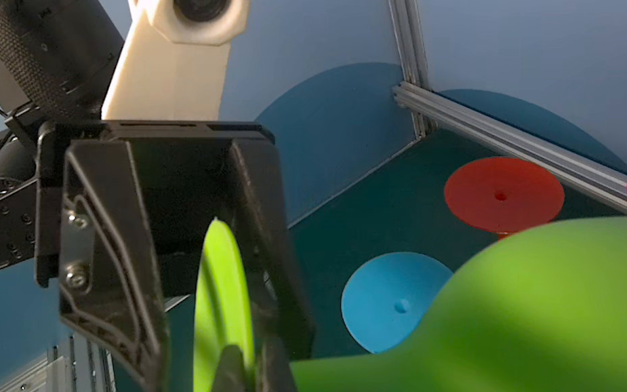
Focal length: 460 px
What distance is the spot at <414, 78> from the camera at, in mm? 915 mm
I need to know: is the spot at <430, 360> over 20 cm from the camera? no
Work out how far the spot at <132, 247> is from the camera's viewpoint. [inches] 5.8 in
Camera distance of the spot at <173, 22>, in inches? 6.1 in
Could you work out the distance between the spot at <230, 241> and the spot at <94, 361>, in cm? 76.8 cm
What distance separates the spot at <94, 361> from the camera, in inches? 29.7 in
